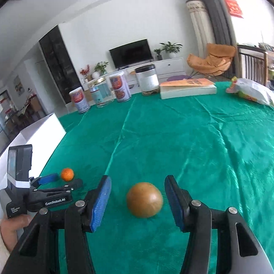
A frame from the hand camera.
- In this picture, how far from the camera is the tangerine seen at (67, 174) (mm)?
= 237
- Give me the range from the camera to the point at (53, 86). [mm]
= 3250
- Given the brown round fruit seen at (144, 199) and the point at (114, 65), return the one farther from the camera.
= point at (114, 65)
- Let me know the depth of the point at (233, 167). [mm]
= 160
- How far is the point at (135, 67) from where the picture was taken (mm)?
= 2498
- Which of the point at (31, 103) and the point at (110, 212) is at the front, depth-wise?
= point at (110, 212)
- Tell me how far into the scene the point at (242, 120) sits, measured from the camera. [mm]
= 231
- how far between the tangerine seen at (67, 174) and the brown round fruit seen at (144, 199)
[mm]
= 189
